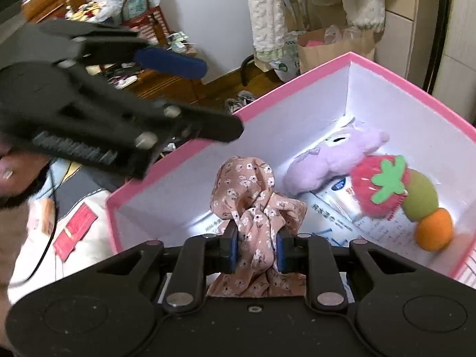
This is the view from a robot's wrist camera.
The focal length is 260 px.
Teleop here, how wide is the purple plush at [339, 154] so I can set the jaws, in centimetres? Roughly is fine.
Maybe 4 centimetres.
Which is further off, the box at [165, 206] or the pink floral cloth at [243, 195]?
The box is farther.
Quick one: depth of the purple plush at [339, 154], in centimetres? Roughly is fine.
Maybe 23 centimetres.
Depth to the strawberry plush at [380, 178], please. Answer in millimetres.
Its depth is about 204 millimetres.
